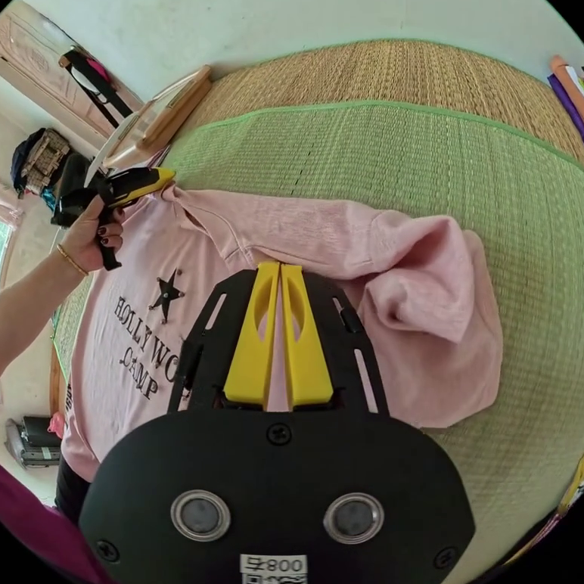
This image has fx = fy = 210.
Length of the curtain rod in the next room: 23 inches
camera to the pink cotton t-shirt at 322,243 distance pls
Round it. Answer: 6 inches
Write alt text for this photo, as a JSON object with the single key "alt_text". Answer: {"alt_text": "A black gripper with yellow fingers over a pink printed top on a green woven mat, with a hand holding a second gripper at the left."}
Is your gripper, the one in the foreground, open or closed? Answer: Closed, or nearly so
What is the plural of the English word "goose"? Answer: Geese
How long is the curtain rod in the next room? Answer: 23 inches
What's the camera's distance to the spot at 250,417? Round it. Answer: 2 inches
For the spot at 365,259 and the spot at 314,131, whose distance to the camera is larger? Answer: The spot at 314,131
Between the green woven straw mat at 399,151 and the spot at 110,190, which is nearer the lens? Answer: The green woven straw mat at 399,151
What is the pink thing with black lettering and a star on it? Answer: It is a pink long-sleeved top.
